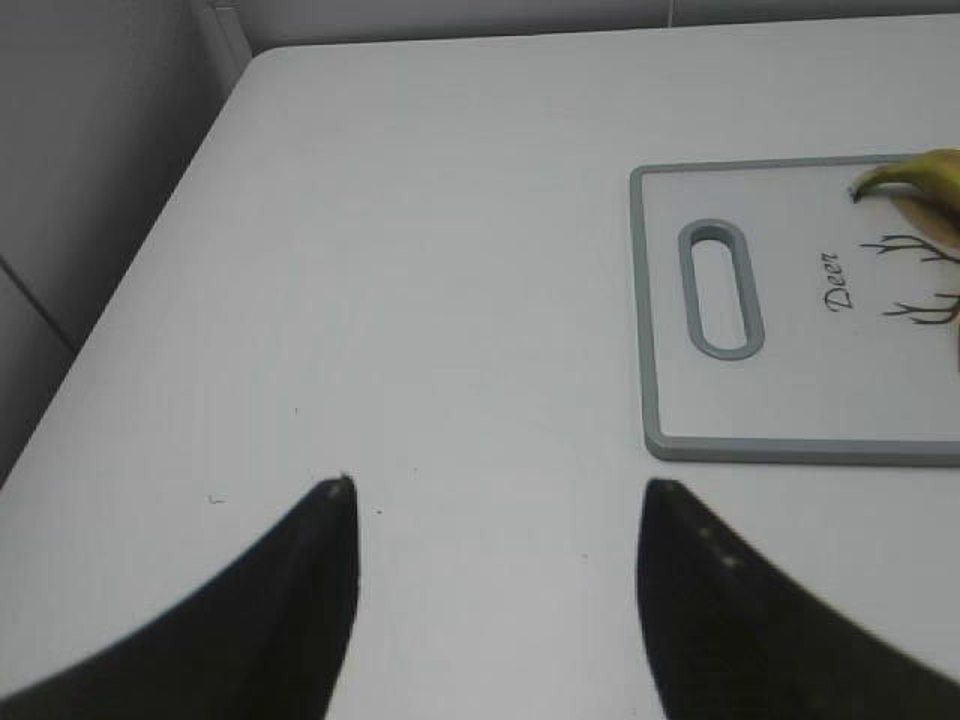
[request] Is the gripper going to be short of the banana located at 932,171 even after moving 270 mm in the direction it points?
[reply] yes
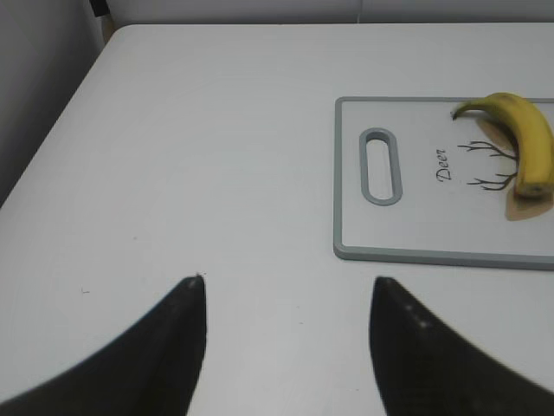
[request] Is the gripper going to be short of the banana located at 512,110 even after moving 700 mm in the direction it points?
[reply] no
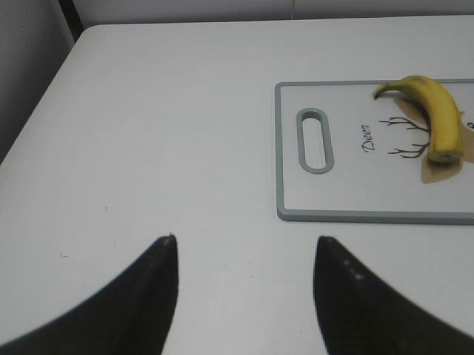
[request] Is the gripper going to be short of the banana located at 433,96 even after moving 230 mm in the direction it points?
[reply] yes
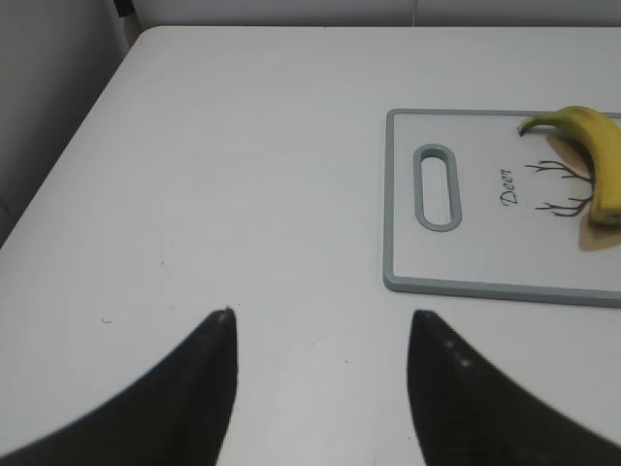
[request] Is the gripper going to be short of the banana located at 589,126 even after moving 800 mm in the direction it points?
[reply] no
